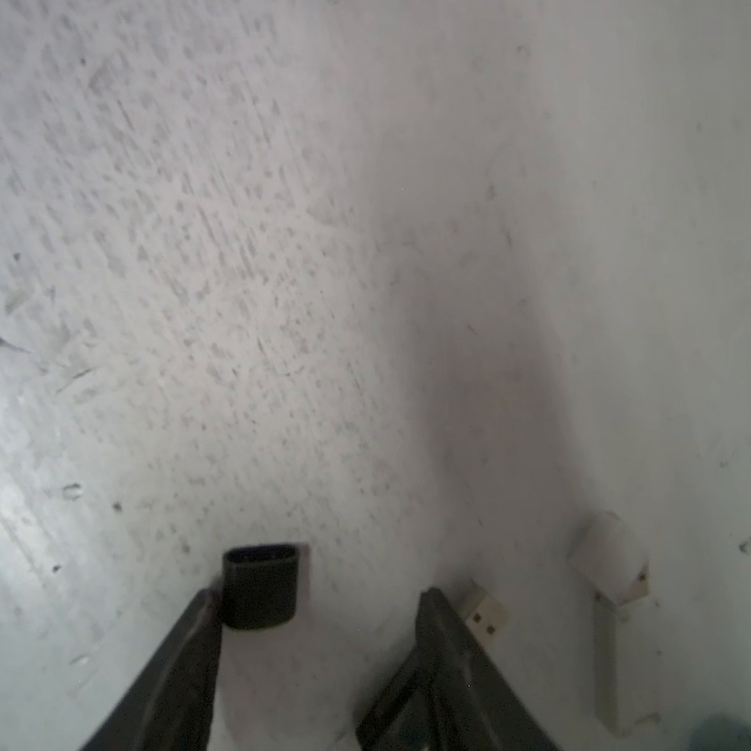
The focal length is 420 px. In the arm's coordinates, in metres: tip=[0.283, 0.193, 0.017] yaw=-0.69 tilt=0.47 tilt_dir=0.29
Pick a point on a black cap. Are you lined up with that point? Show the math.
Black cap: at (260, 589)
Going straight down, the gripper lands at: (312, 589)
Gap right in the picture ≈ -0.014 m
Gap up in the picture ≈ 0.006 m
Picture right, in the arm's axes = (cos(yaw), sin(yaw)) = (cos(-0.69), sin(-0.69)) = (0.771, -0.637)
Picture up, in the arm's axes = (-sin(yaw), cos(yaw)) = (0.637, 0.771)
Move = gap right × picture right + gap up × picture up = -0.014 × (0.771, -0.637) + 0.006 × (0.637, 0.771) = (-0.007, 0.014) m
Target = tip + move = (0.283, 0.193) + (-0.007, 0.014) = (0.276, 0.207) m
Length of the move = √((-0.007)² + 0.014²) = 0.016 m
Lined up (within 0.02 m)? 0.016 < 0.02, so yes
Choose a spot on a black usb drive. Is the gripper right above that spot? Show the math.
Black usb drive: at (484, 614)
Going straight down, the gripper lands at: (312, 589)
Gap right in the picture ≈ 0.049 m
Gap up in the picture ≈ -0.012 m
Picture right, in the arm's axes = (cos(yaw), sin(yaw)) = (cos(-0.69), sin(-0.69)) = (0.771, -0.637)
Picture up, in the arm's axes = (-sin(yaw), cos(yaw)) = (0.637, 0.771)
Move = gap right × picture right + gap up × picture up = 0.049 × (0.771, -0.637) + (-0.012) × (0.637, 0.771) = (0.030, -0.040) m
Target = tip + move = (0.283, 0.193) + (0.030, -0.040) = (0.313, 0.153) m
Length of the move = √(0.030² + (-0.040)²) = 0.050 m
Lined up (within 0.02 m)? 0.050 ≥ 0.02, so no
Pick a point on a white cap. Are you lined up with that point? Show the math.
White cap: at (611, 546)
Going straight down, the gripper lands at: (312, 589)
Gap right in the picture ≈ 0.091 m
Gap up in the picture ≈ 0.001 m
Picture right, in the arm's axes = (cos(yaw), sin(yaw)) = (cos(-0.69), sin(-0.69)) = (0.771, -0.637)
Picture up, in the arm's axes = (-sin(yaw), cos(yaw)) = (0.637, 0.771)
Move = gap right × picture right + gap up × picture up = 0.091 × (0.771, -0.637) + 0.001 × (0.637, 0.771) = (0.071, -0.057) m
Target = tip + move = (0.283, 0.193) + (0.071, -0.057) = (0.354, 0.136) m
Length of the move = √(0.071² + (-0.057)²) = 0.091 m
Lined up (within 0.02 m)? 0.091 ≥ 0.02, so no
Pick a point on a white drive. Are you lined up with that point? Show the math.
White drive: at (617, 664)
Going straight down, the gripper lands at: (312, 589)
Gap right in the picture ≈ 0.095 m
Gap up in the picture ≈ -0.033 m
Picture right, in the arm's axes = (cos(yaw), sin(yaw)) = (cos(-0.69), sin(-0.69)) = (0.771, -0.637)
Picture up, in the arm's axes = (-sin(yaw), cos(yaw)) = (0.637, 0.771)
Move = gap right × picture right + gap up × picture up = 0.095 × (0.771, -0.637) + (-0.033) × (0.637, 0.771) = (0.052, -0.086) m
Target = tip + move = (0.283, 0.193) + (0.052, -0.086) = (0.335, 0.107) m
Length of the move = √(0.052² + (-0.086)²) = 0.100 m
Lined up (within 0.02 m)? 0.100 ≥ 0.02, so no
